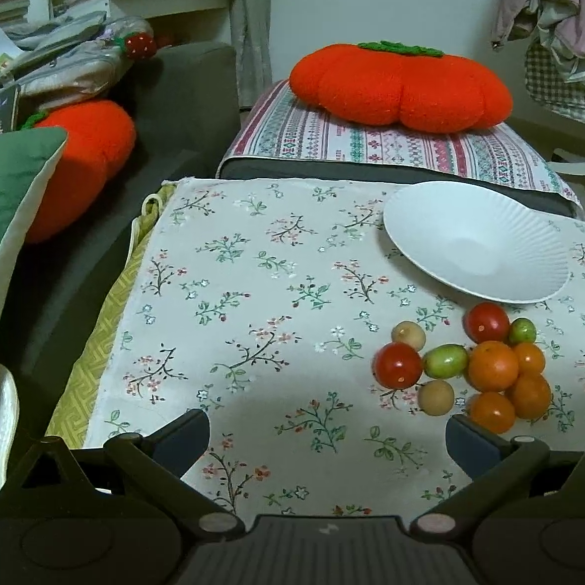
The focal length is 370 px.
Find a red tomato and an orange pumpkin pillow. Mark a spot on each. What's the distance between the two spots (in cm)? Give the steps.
Red tomato: pixel (398, 363), depth ≈ 27.1 cm
Orange pumpkin pillow: pixel (381, 83), depth ≈ 41.4 cm
Difference in the image plane ≈ 35.7 cm
Depth difference = 41.4 − 27.1 = 14.3 cm
Total distance = √(difference in the image plane² + depth difference²) = √(35.7² + 14.3²) = 38.5 cm
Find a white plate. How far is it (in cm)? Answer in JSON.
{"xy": [472, 237], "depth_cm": 40.7}
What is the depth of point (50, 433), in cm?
24.9
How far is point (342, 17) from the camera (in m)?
1.374
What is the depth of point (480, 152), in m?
0.469
